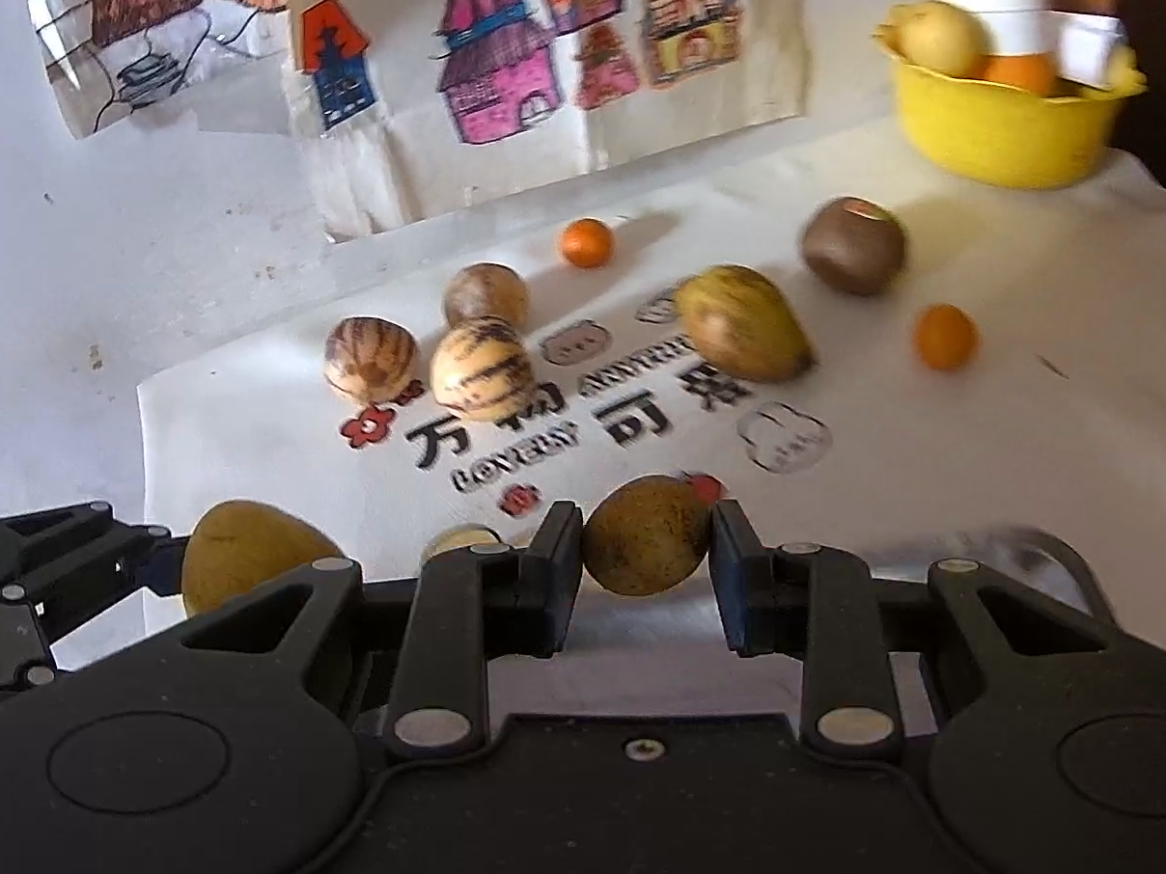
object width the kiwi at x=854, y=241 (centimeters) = 6
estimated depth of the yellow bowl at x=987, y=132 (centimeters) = 44
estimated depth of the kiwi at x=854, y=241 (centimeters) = 39
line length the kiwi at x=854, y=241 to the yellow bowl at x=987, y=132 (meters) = 0.15
